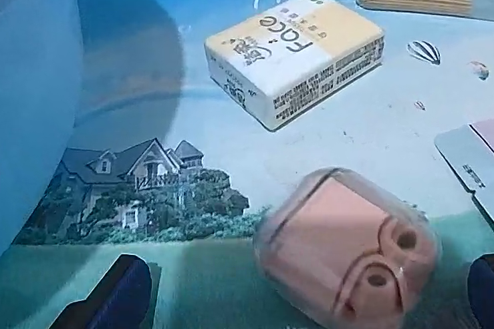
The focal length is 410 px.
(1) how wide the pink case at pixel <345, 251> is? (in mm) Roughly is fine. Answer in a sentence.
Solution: For the pink case at pixel <345, 251>, the width is 43 mm.
